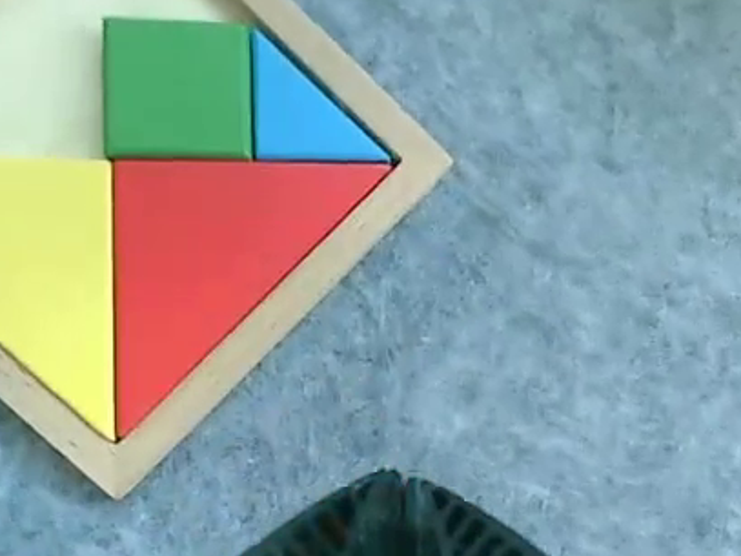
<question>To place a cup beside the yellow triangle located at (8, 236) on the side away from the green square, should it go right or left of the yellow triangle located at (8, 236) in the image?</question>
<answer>left</answer>
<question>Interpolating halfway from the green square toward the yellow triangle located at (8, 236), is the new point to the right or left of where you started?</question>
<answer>left</answer>
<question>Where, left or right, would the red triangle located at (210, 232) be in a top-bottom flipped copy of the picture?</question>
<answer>left</answer>
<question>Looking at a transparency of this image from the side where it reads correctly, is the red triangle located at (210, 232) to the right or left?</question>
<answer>left</answer>
